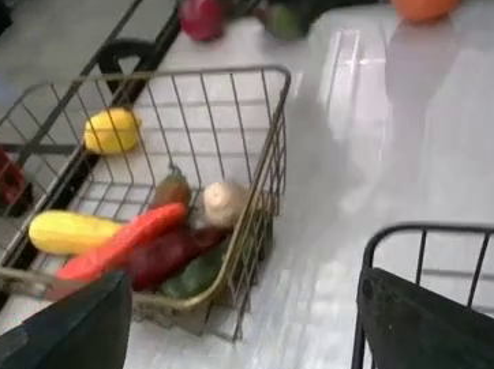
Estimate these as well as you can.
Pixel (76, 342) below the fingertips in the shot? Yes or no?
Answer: Yes
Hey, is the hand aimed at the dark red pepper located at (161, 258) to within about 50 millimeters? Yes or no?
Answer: No
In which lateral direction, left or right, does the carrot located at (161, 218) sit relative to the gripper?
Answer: Left
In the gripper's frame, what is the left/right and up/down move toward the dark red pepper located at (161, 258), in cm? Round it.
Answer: 4 centimeters to the left, 10 centimeters down
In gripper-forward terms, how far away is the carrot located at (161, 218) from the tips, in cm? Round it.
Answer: 26 centimeters
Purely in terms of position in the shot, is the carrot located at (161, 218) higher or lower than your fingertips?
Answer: Higher
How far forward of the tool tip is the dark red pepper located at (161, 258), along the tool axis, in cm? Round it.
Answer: 22 centimeters
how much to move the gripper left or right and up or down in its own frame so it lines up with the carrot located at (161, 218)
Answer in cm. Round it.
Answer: 5 centimeters to the left, 8 centimeters down
